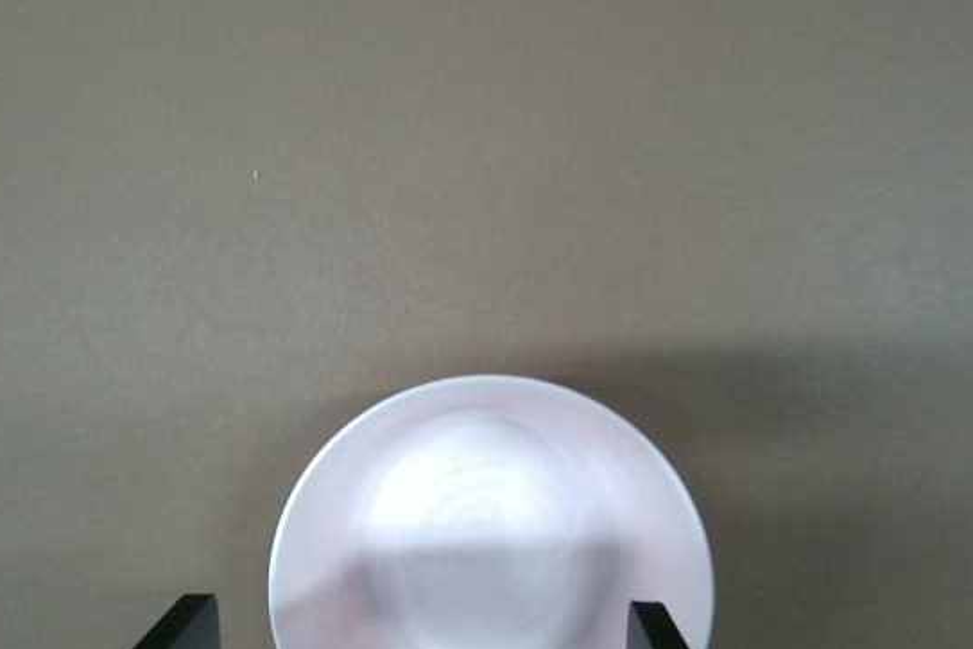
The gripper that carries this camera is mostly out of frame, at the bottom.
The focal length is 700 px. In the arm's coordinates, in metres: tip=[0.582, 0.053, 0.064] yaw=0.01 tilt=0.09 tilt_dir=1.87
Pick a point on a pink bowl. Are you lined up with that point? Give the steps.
Pink bowl: at (490, 576)
Where the gripper would land: (442, 567)
Gap right in the image ≈ 0.016 m
Gap up in the image ≈ -0.003 m
Image right, in the arm's axes = (cos(yaw), sin(yaw)) = (cos(0.01), sin(0.01)) = (1.000, 0.010)
Image up, in the arm's axes = (-sin(yaw), cos(yaw)) = (-0.010, 1.000)
Move = gap right × image right + gap up × image up = 0.016 × (1.000, 0.010) + (-0.003) × (-0.010, 1.000) = (0.016, -0.003) m
Goal = tip + move = (0.582, 0.053) + (0.016, -0.003) = (0.598, 0.050) m
Distance to move = √(0.016² + (-0.003)²) = 0.016 m
Lined up (within 0.02 m)? 0.016 < 0.02, so yes
